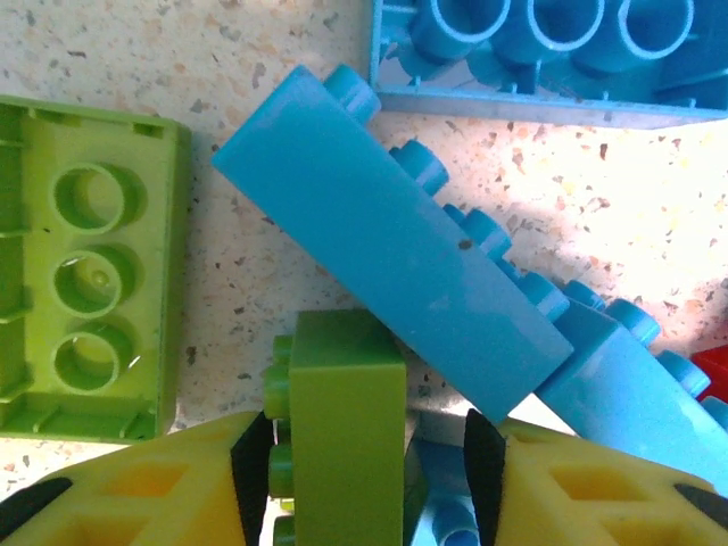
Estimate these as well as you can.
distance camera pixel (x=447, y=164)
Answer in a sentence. It's roughly 0.097 m from the lens.
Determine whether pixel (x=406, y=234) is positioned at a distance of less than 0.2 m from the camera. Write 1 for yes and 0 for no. 1
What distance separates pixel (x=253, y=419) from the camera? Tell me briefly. Around 0.083 m.
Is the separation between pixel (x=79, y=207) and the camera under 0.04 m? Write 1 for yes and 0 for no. 0
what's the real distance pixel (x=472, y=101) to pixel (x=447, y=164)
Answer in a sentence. I get 0.023 m.
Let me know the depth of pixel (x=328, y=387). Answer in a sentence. That's 0.072 m.
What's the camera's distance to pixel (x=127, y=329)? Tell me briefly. Approximately 0.091 m.
